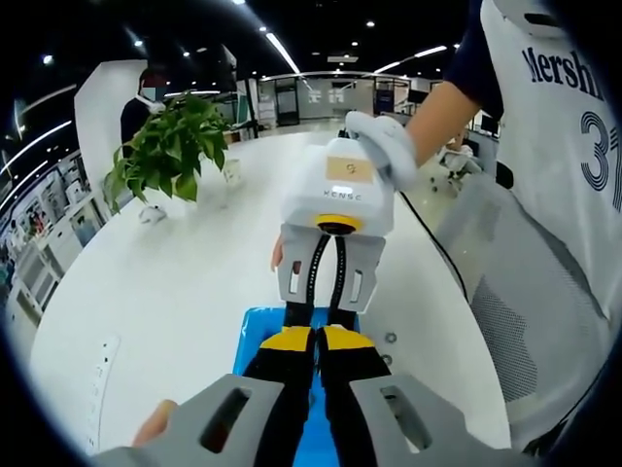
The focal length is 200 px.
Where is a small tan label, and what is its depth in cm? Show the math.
Pixel: (342, 169)
Opposite edges: (326, 168), (373, 172)
Apparent size = sqrt((373 - 326)^2 + (172 - 168)^2) = 47 px
Real size ≈ 2.6 cm
Distance = focal length * real size / apparent size = 200 * 2.6 / 47 = 11.1 cm
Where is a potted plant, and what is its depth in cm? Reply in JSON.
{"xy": [185, 135], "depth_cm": 35.5}
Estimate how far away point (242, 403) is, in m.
0.045
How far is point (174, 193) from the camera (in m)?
0.419
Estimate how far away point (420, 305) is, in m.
0.250
